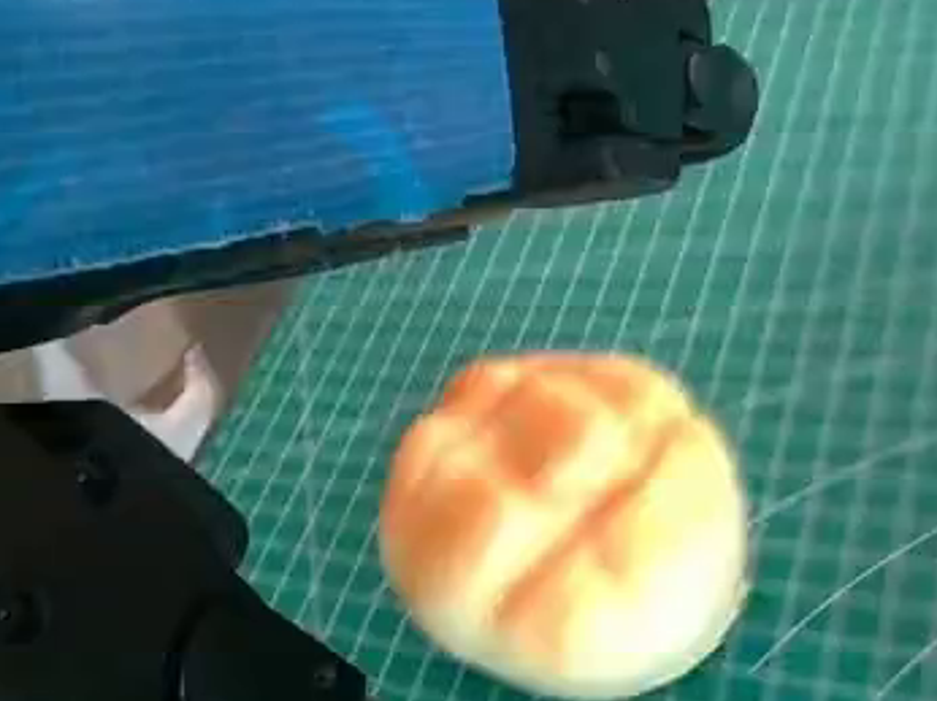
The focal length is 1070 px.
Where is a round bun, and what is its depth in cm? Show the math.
Location: (567, 534)
Edge pixels: (380, 527), (746, 527)
Span in pixels = 746 - 380 = 366 px
Actual span ≈ 7.4 cm
Depth = focal length · actual span / span in pixels = 1070 · 7.4 / 366 = 21.6 cm
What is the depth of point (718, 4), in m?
0.359
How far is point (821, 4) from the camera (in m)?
0.341
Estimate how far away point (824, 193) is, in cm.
29.2
